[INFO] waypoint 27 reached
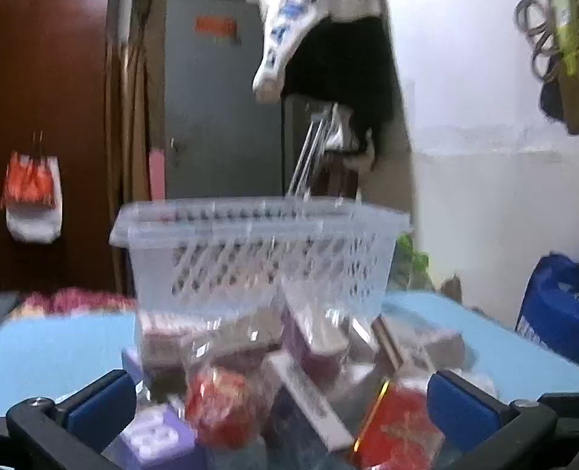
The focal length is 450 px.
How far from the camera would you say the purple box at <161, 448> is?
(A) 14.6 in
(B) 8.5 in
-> (B)
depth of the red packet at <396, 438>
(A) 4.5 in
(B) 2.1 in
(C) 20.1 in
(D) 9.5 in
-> (D)
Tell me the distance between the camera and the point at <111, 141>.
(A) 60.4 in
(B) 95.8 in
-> (B)
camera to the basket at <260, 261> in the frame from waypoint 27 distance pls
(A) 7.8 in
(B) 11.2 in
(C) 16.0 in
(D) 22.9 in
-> (C)
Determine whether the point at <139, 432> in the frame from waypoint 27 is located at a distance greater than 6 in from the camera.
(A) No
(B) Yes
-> (B)
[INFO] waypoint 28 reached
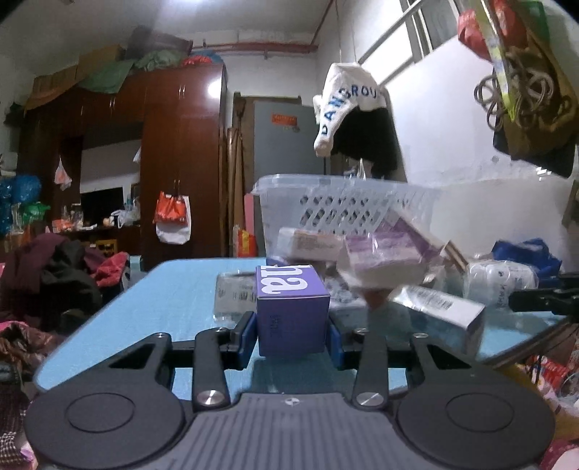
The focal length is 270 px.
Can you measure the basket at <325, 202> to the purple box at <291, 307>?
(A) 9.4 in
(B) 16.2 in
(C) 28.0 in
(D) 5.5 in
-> (A)
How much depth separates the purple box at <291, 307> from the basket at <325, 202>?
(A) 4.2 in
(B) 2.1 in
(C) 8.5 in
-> (C)
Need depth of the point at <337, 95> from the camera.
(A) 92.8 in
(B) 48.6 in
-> (B)
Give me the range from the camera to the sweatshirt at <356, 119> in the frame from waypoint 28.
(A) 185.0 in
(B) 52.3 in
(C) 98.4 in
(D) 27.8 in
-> (B)
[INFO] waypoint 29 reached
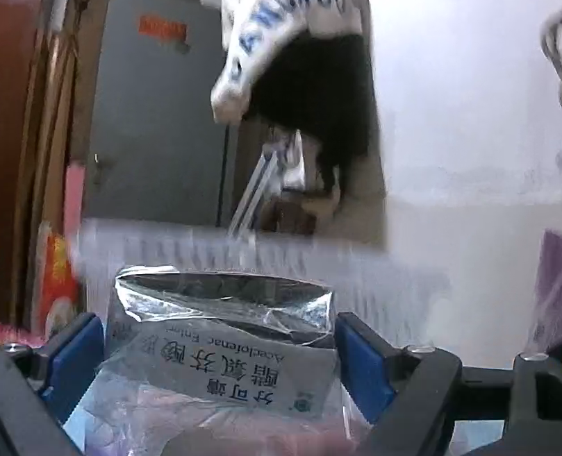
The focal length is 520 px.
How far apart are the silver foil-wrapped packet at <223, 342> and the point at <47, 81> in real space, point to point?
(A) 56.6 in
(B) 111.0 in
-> (B)
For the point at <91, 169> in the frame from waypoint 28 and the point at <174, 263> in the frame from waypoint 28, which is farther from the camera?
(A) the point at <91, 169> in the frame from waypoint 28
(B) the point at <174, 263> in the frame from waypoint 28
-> (A)
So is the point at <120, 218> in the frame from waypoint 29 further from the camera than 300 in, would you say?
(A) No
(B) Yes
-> (A)
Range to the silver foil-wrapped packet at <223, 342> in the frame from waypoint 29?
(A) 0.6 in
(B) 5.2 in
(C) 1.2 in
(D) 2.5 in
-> (B)
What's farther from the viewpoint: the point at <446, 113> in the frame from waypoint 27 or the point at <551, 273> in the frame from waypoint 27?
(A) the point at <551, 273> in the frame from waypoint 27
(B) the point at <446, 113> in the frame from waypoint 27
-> (B)
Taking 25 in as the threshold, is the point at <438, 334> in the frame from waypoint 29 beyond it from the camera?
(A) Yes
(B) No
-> (A)
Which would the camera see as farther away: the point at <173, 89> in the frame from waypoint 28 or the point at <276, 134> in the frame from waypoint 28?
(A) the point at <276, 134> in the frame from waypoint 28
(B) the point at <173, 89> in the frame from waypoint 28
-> (A)
